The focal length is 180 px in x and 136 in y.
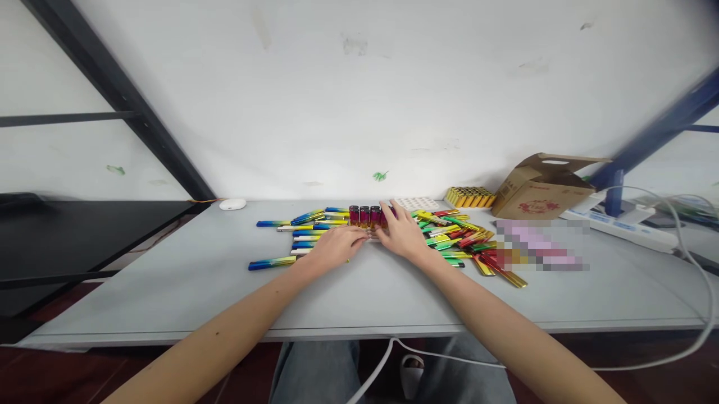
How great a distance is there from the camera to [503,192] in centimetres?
48.6

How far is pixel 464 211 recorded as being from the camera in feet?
1.680

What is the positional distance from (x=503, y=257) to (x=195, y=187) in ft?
2.794

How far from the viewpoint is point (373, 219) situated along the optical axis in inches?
15.87

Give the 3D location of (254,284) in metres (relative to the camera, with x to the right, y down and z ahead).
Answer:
(-0.193, 0.194, 0.318)

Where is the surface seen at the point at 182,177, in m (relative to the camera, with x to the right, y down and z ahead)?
(-0.470, -0.086, 0.465)

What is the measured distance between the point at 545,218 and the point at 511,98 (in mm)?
404

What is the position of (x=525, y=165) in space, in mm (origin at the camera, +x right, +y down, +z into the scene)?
(405, -122, 447)

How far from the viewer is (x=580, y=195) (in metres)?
0.402

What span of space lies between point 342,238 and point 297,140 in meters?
0.331

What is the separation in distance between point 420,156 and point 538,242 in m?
0.379

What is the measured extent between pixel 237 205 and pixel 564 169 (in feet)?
2.773

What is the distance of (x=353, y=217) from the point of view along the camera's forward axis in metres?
0.403

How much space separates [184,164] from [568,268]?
91.1cm

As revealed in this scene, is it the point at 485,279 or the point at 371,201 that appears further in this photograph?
the point at 371,201

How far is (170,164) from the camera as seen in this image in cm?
44.0

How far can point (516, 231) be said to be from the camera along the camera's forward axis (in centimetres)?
43.5

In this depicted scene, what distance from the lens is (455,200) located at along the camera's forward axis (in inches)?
20.21

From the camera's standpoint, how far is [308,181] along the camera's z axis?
1.672 ft
